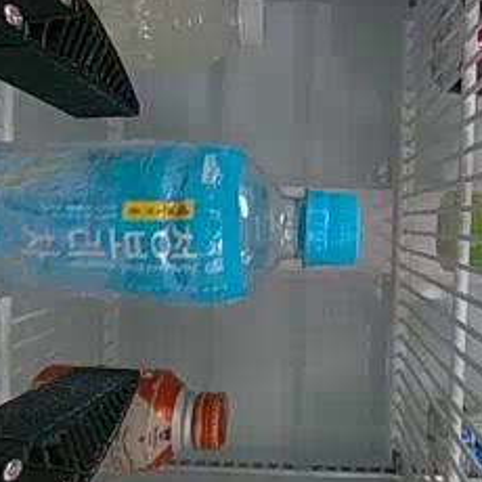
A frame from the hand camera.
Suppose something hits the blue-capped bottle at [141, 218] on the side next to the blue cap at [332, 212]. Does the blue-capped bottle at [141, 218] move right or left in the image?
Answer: left
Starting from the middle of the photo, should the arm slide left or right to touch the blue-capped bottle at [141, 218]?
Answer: left
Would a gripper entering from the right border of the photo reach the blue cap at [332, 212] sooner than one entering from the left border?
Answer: yes
